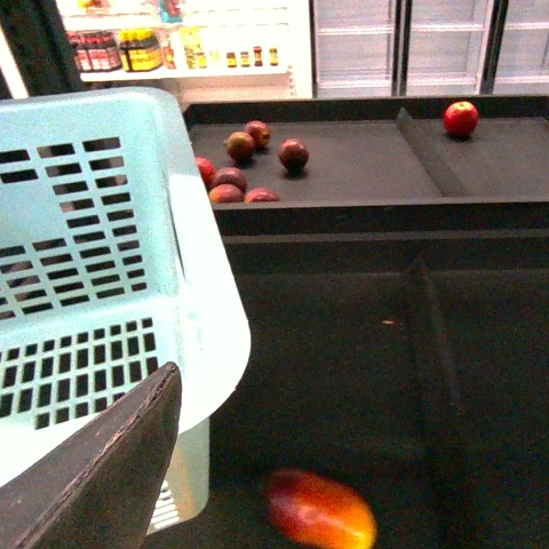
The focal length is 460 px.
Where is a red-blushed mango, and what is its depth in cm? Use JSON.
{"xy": [320, 510], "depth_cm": 42.5}
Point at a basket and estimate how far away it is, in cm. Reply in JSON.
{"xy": [103, 287], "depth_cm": 40.8}
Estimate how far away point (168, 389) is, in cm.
9.1
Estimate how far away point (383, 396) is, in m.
0.58
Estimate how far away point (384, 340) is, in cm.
65.9
